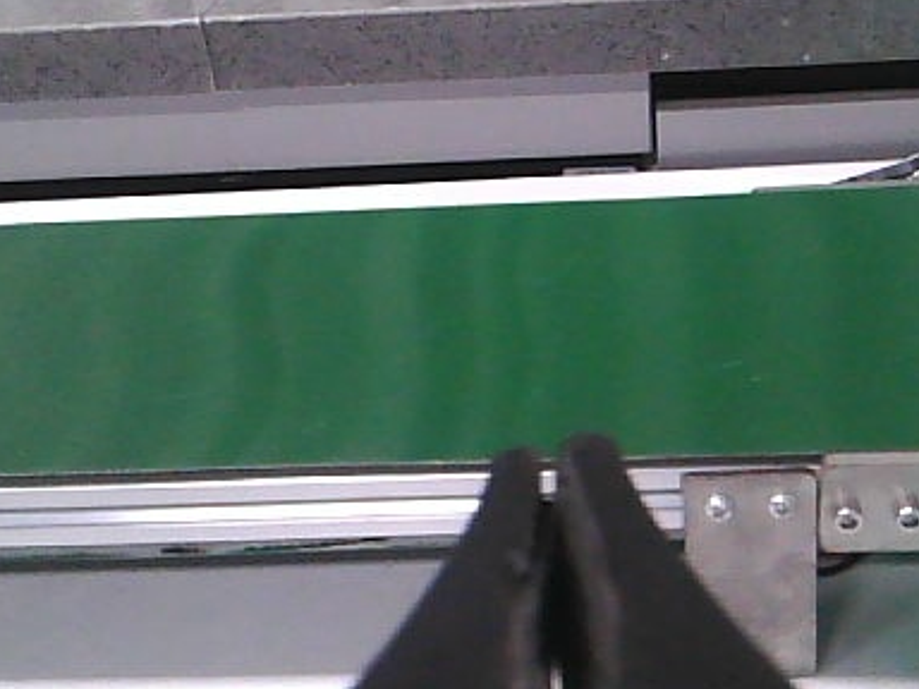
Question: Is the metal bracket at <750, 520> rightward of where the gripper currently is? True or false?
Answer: true

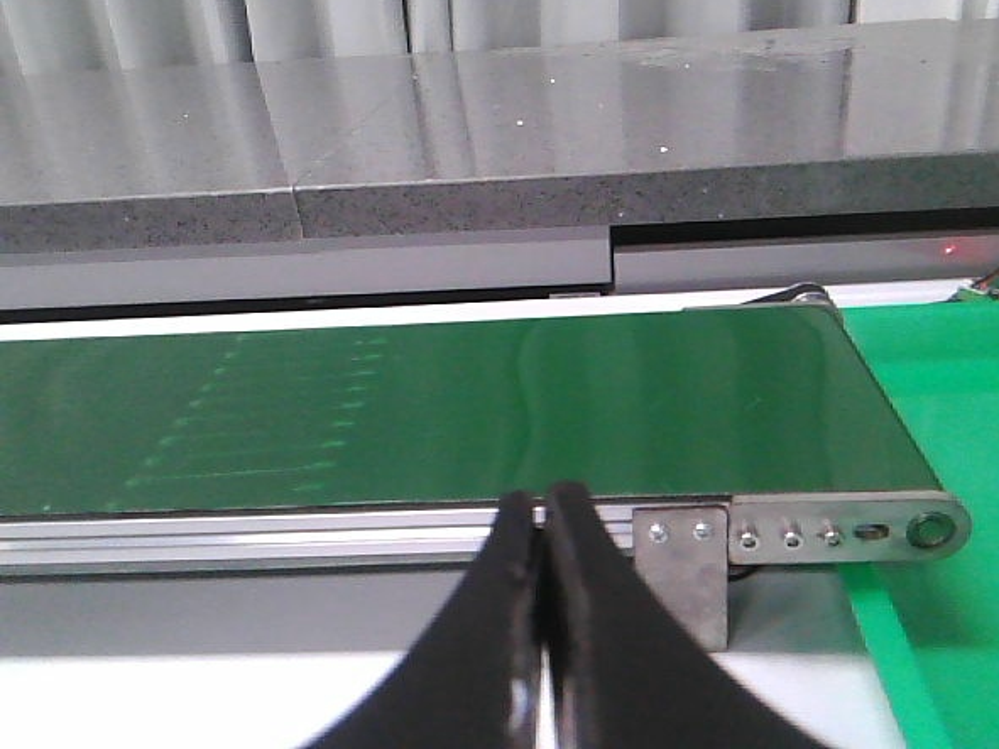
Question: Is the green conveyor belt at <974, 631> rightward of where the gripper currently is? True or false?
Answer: true

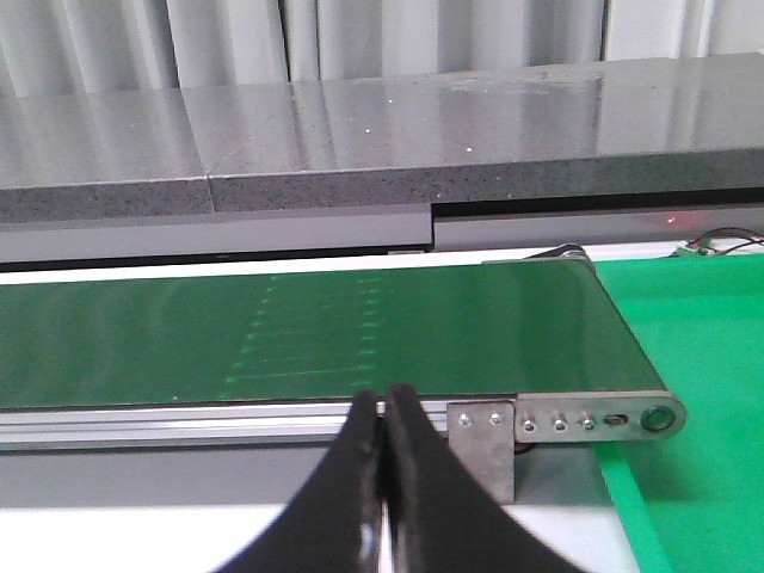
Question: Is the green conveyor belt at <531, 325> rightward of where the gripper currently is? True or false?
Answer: true

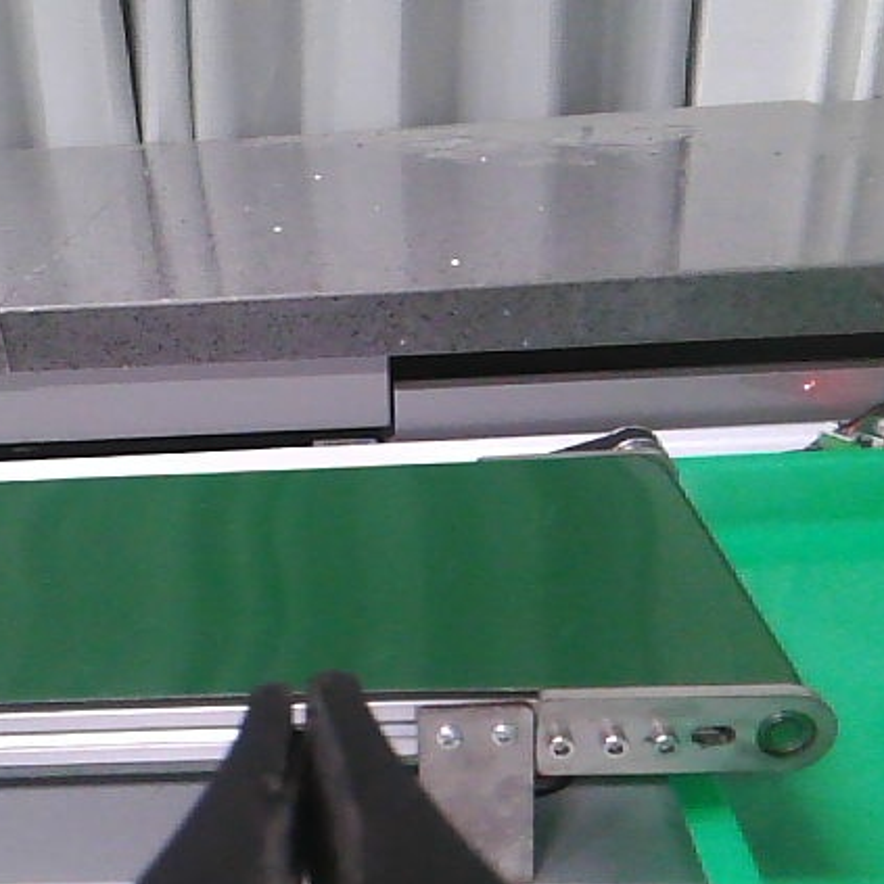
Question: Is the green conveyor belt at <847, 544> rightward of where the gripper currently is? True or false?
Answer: true

